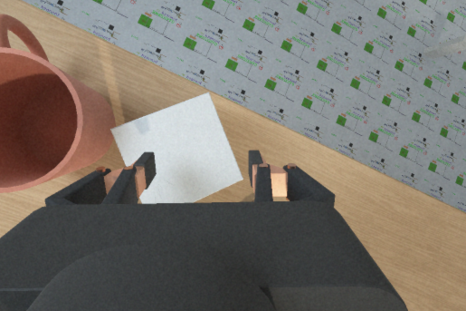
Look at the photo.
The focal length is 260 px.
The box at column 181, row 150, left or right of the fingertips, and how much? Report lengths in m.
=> 0.018 meters left, roughly.
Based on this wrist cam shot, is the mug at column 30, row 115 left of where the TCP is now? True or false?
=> true
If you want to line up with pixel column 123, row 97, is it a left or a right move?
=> left
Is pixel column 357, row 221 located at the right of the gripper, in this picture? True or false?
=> true
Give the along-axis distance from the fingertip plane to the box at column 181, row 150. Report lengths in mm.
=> The box at column 181, row 150: 26 millimeters.
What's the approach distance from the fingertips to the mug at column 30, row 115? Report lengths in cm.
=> Estimated 7.7 centimeters.
